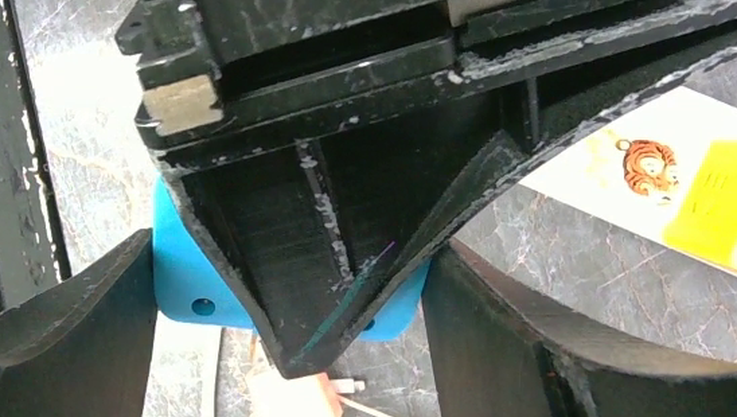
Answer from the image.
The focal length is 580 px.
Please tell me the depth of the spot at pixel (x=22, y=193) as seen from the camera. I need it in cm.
The spot at pixel (x=22, y=193) sits about 34.0cm away.
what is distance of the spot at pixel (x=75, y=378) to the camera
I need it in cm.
8.3cm.
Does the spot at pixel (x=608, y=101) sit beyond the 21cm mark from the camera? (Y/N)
N.
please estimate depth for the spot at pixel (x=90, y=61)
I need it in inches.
About 13.1in from the camera.
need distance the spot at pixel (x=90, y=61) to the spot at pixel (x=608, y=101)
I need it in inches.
They're about 12.7in apart.
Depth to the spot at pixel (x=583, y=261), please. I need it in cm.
Somewhere near 35.9cm.
